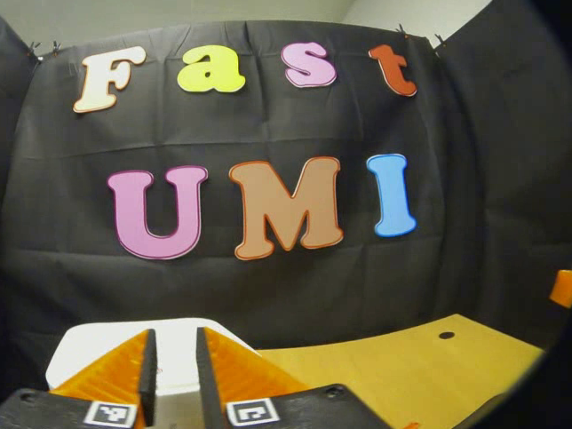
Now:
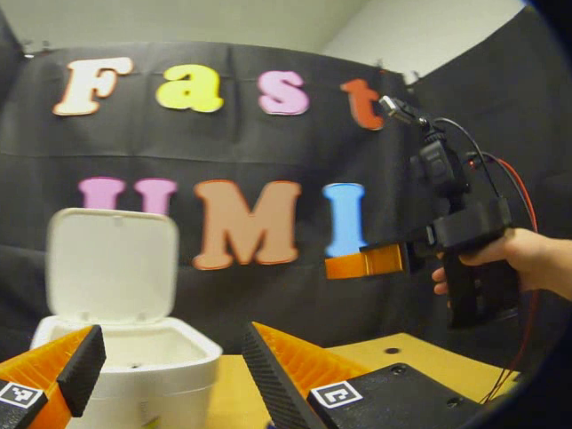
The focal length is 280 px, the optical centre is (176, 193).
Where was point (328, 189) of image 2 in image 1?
[369, 162]
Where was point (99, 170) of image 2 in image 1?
[126, 164]
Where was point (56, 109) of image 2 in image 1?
[75, 107]
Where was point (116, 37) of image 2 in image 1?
[126, 29]
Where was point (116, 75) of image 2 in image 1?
[131, 66]
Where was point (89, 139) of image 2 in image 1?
[111, 134]
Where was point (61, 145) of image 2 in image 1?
[84, 143]
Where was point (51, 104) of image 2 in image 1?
[68, 103]
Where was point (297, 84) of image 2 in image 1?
[322, 55]
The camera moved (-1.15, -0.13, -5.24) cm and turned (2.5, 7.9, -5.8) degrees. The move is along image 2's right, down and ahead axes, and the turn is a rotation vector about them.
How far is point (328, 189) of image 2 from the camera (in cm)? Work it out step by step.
Match in image 1: (369, 162)
Lens distortion: too large to triangulate
Depth ~ 81.2 cm
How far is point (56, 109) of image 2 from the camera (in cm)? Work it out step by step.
Match in image 1: (75, 107)
Lens distortion: too large to triangulate
Depth ~ 92.9 cm
